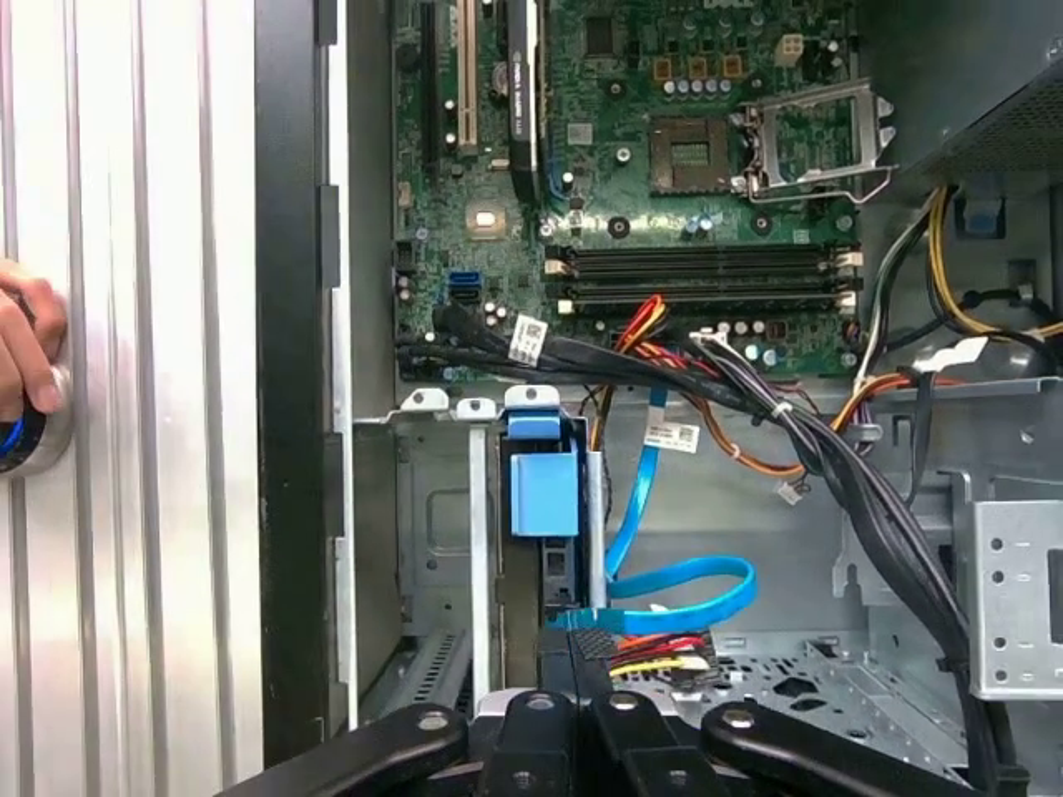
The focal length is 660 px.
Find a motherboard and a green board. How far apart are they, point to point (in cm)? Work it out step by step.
Motherboard: at (585, 150), depth ≈ 35.2 cm
Green board: at (607, 95), depth ≈ 35.1 cm
Offset across the image ≈ 3.1 cm
Depth offset = 35.2 - 35.1 = 0.1 cm
Distance = sqrt(offset across the image^2 + depth offset^2) = sqrt(3.1^2 + 0.1^2) = 3.1 cm
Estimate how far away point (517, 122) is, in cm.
28.3
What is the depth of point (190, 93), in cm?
38.0
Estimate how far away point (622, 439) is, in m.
0.361
